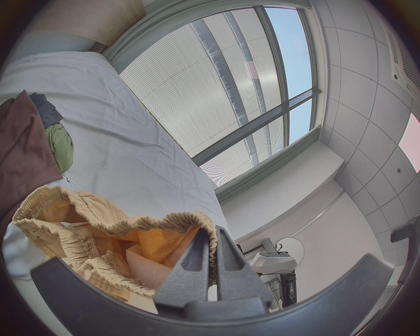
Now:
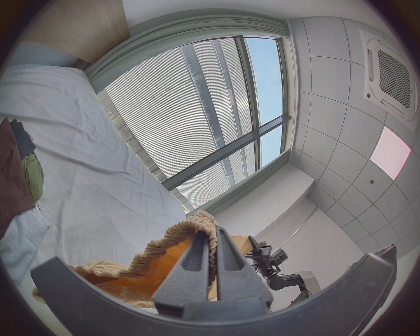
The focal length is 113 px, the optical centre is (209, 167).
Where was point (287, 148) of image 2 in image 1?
[317, 124]
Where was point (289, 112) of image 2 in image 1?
[319, 85]
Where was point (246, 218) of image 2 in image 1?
[272, 196]
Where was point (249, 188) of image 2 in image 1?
[277, 166]
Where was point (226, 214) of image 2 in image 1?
[252, 191]
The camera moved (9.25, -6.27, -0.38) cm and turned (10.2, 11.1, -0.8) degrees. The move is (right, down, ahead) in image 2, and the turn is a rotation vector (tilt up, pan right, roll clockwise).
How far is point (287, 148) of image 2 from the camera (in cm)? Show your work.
Match in image 1: (317, 124)
Lens distortion: too large to triangulate
Depth ≈ 233.3 cm
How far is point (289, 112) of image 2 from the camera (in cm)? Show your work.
Match in image 1: (319, 85)
Lens distortion: too large to triangulate
Depth ≈ 186.8 cm
